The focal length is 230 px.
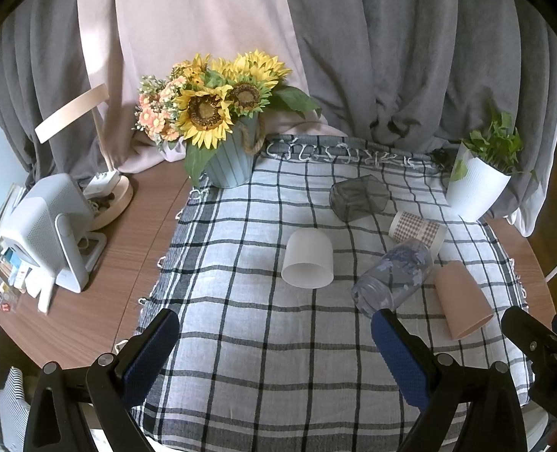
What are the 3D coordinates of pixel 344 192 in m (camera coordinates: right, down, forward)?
(0.112, -0.058, 0.388)

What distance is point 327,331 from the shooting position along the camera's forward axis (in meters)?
0.28

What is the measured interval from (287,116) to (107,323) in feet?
1.83

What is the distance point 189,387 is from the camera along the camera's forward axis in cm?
22.2

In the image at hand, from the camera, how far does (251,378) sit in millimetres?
235

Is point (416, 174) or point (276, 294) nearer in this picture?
point (276, 294)

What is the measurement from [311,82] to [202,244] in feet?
1.49

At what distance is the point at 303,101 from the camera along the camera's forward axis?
0.42 metres

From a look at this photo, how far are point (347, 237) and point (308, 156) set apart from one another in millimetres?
261

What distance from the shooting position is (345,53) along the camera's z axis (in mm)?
359

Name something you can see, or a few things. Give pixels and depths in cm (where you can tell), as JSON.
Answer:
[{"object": "checked cloth", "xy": [263, 347], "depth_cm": 26.3}, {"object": "white plant pot", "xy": [476, 188]}, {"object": "clear printed cup", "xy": [394, 277]}, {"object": "sunflower vase", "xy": [228, 165], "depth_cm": 43.5}, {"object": "dark glass cup", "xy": [358, 197]}, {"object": "pink cup", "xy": [462, 300], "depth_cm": 23.4}]

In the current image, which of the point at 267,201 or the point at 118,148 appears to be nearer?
the point at 267,201

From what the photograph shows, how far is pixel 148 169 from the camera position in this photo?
1.897 feet

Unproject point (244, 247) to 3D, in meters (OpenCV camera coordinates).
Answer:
(-0.055, 0.035, 0.371)

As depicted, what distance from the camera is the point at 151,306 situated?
29.8 centimetres

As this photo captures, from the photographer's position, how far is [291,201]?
17.64 inches

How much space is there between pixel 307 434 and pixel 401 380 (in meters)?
0.21

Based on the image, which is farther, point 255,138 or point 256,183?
point 256,183
